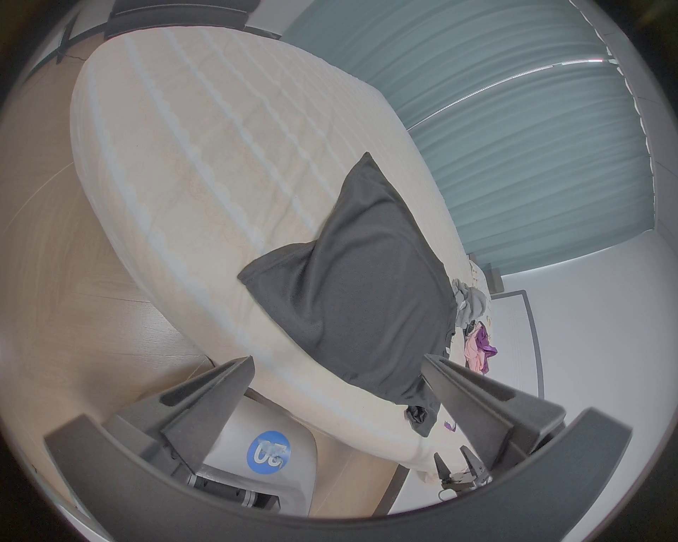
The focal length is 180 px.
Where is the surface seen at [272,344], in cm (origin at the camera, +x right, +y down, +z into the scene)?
(-6.4, 7.2, 16.4)

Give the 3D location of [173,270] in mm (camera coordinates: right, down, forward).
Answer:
(-138, -1, 122)

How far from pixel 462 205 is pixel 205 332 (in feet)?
6.10

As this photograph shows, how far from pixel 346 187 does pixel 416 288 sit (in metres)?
0.28

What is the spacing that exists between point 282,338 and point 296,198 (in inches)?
6.54

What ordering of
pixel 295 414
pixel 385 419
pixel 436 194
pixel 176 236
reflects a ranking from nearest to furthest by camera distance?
pixel 176 236 → pixel 295 414 → pixel 385 419 → pixel 436 194

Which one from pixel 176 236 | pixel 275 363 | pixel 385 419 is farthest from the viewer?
pixel 385 419

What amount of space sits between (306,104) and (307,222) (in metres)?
0.28

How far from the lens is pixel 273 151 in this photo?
208 millimetres

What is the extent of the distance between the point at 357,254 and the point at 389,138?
23.91 inches

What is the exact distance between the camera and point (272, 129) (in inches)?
8.39

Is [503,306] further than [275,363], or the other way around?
[503,306]

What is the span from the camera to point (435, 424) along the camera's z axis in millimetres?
377

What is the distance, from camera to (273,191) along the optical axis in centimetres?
19.9

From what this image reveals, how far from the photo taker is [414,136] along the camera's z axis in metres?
1.23

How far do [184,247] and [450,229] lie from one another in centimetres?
123.1

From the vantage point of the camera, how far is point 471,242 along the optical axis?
5.066ft

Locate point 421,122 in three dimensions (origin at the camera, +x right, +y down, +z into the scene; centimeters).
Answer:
(65.8, -118.2, 112.7)

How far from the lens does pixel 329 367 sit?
19.7 cm

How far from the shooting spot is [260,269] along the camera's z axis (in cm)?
16.6

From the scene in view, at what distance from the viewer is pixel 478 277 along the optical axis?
1.23m

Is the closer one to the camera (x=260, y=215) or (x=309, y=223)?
(x=260, y=215)

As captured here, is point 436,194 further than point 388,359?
Yes
